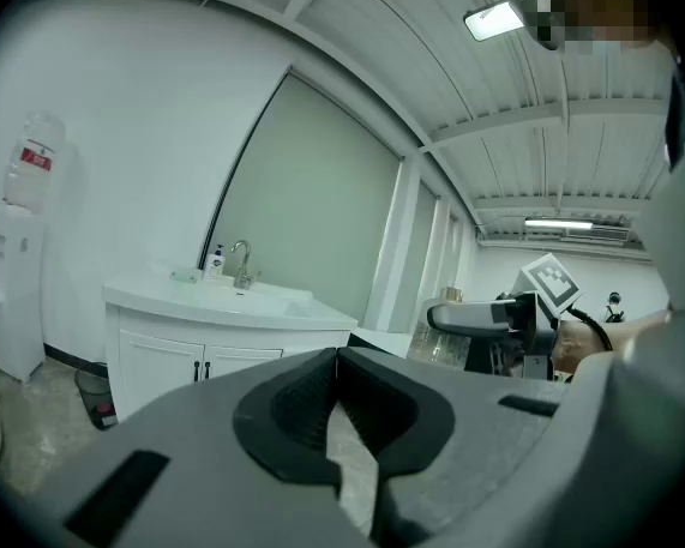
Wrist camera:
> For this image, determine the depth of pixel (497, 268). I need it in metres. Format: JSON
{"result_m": 3.51}
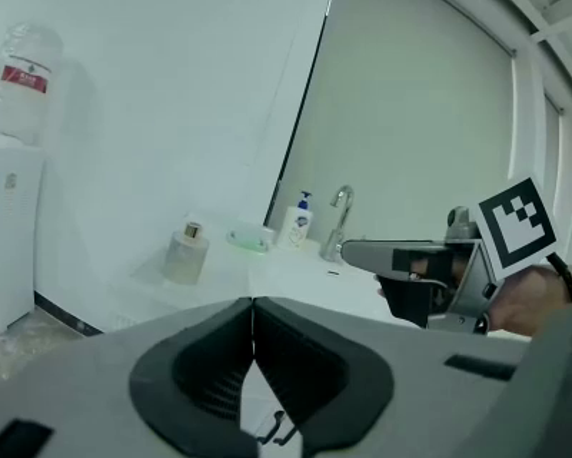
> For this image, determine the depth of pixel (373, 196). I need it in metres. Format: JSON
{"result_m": 0.99}
